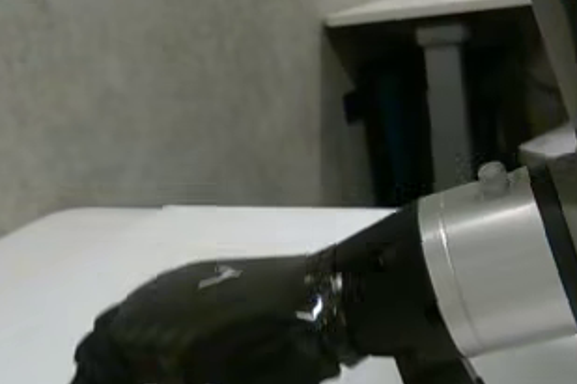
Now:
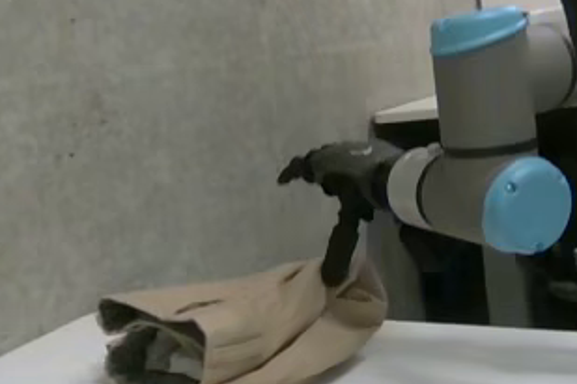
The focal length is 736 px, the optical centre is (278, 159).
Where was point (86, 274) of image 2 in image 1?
[43, 177]
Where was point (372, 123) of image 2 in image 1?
[324, 26]
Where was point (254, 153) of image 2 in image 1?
[206, 56]
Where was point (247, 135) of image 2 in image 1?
[198, 37]
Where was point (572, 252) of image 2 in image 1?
[516, 148]
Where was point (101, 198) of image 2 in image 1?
[54, 101]
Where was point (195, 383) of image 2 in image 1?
hidden
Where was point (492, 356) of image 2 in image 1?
hidden
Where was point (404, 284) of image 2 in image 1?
[356, 183]
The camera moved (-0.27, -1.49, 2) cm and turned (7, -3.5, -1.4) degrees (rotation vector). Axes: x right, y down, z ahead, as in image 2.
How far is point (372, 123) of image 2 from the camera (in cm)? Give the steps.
In image 1: (324, 26)
Lens distortion: small
Without the rotation = (324, 26) rotated by (-7, 3.5, 1.4) degrees = (371, 119)
Disparity in y = 119 - 123 = -4 px, too small to triangulate
Estimated depth: about 182.1 cm
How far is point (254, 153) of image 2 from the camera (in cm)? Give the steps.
In image 1: (206, 56)
Lens distortion: small
Without the rotation = (206, 56) rotated by (-7, 3.5, 1.4) degrees = (253, 146)
Disparity in y = 146 - 153 = -7 px, too small to triangulate
Estimated depth: about 134.6 cm
